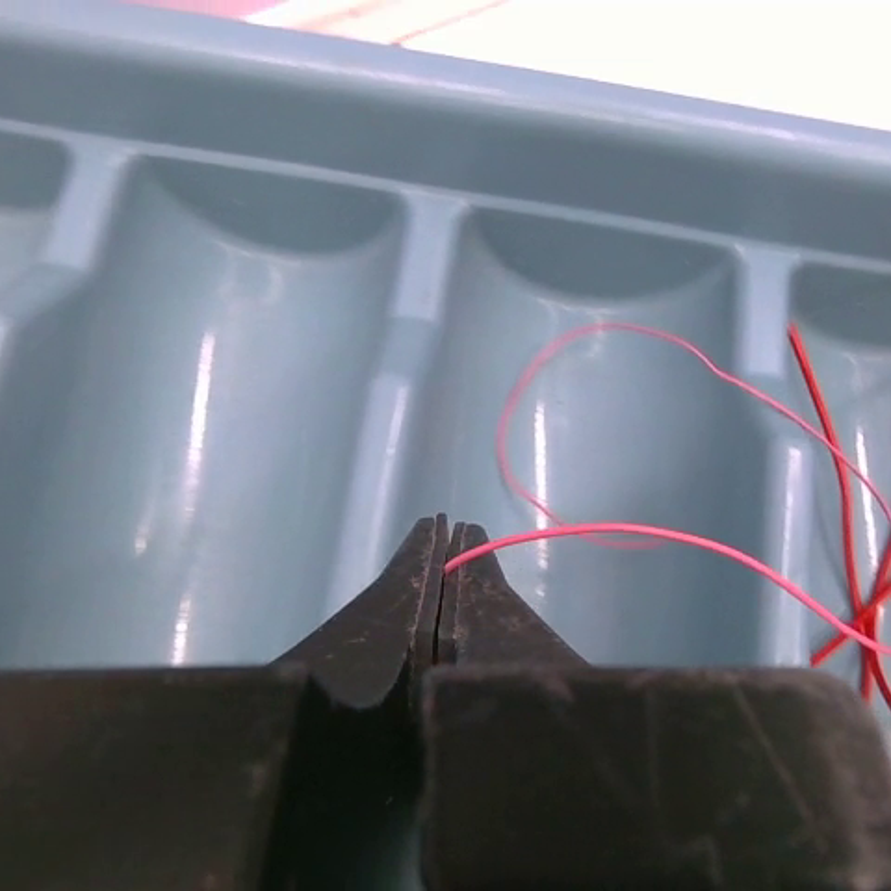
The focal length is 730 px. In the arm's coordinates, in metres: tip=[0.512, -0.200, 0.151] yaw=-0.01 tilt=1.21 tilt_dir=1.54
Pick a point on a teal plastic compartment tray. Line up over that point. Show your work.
Teal plastic compartment tray: at (225, 283)
Going straight down, the gripper lands at: (450, 602)
Gap right in the picture ~ -0.088 m
Gap up in the picture ~ 0.121 m
Picture right, in the arm's axes = (cos(yaw), sin(yaw)) = (cos(-0.01), sin(-0.01)) = (1.000, -0.010)
Picture up, in the arm's axes = (-sin(yaw), cos(yaw)) = (0.010, 1.000)
Move = gap right * picture right + gap up * picture up = -0.088 * (1.000, -0.010) + 0.121 * (0.010, 1.000) = (-0.087, 0.122) m
Target = tip + move = (0.512, -0.200) + (-0.087, 0.122) = (0.425, -0.078) m
Distance to move = sqrt((-0.087)**2 + 0.122**2) = 0.150 m
Lined up before moving (within 0.02 m)? 0.150 >= 0.02, so no
